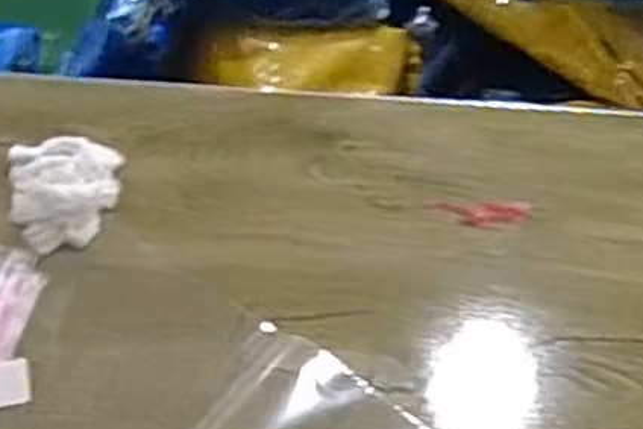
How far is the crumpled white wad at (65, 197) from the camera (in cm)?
65.3
